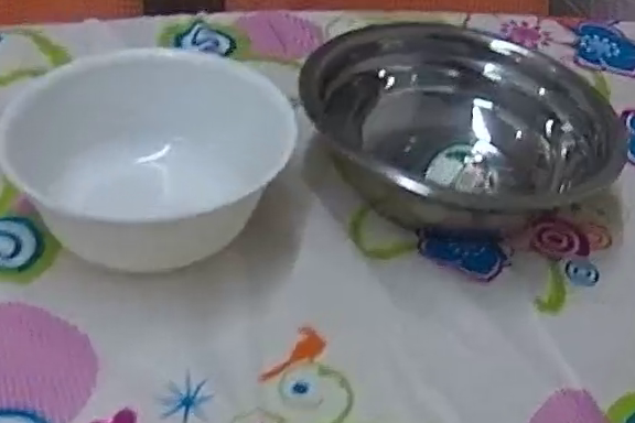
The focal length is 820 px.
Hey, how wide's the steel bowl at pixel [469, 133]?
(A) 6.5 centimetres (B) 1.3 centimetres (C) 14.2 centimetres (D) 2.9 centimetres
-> C
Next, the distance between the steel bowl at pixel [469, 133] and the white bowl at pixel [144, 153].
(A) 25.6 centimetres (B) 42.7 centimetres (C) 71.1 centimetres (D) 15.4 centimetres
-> D
